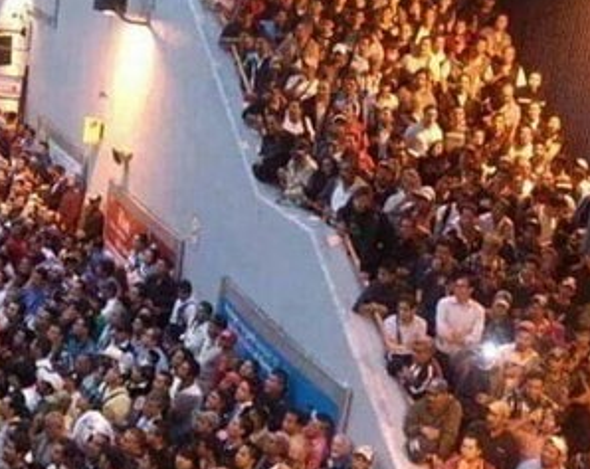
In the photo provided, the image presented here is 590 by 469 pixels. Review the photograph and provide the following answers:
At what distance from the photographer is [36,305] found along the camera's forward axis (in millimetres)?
12920

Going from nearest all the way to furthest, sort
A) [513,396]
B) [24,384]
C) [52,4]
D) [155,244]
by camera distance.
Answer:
[513,396], [24,384], [155,244], [52,4]

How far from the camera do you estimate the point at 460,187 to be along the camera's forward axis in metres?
11.3

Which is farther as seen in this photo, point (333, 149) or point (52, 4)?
point (52, 4)

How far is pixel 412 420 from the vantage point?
8.92m

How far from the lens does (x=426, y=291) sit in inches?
393

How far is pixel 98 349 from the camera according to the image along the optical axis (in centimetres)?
1181

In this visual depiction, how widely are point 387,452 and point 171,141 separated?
279 inches

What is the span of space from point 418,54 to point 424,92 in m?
1.18

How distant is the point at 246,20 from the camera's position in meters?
14.3

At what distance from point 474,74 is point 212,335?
14.0 feet

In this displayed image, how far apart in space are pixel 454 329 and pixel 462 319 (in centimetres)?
9

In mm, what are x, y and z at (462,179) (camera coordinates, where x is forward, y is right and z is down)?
(11609, 1464, -484)

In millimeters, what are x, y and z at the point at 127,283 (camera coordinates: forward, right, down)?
(14233, -1801, 534)

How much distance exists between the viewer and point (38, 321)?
1190 cm

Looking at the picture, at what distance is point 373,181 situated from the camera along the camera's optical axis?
37.2 ft

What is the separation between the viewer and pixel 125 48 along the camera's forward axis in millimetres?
17639

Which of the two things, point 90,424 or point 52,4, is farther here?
point 52,4

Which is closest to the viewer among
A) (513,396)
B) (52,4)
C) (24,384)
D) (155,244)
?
(513,396)

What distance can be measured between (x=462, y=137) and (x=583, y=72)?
3.26 metres

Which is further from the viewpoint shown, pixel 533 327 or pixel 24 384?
pixel 24 384

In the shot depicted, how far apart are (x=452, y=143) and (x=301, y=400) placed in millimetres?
2979

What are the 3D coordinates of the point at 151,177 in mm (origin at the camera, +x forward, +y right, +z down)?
(15985, -1732, -692)
